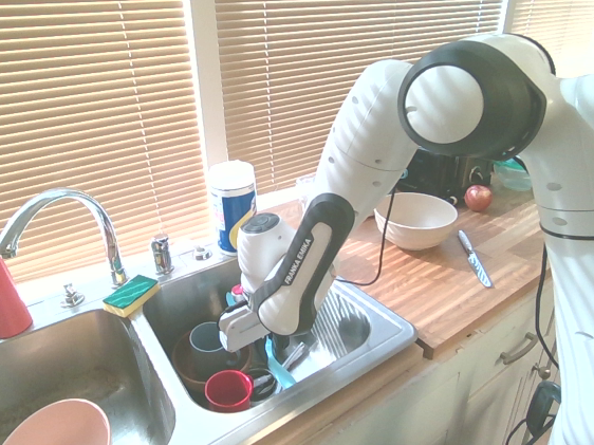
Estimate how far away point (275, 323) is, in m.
0.615
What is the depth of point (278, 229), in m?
0.690
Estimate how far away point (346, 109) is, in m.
0.516
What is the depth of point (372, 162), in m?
0.507
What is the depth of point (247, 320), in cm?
76.8
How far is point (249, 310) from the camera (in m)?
0.773
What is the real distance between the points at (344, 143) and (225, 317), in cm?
40.8
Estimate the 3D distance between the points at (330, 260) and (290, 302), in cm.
9.4
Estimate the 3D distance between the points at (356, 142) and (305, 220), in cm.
12.1
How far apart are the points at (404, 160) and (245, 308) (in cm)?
41.9
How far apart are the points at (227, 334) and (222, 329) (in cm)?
1.4
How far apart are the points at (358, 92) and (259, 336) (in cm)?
51.5
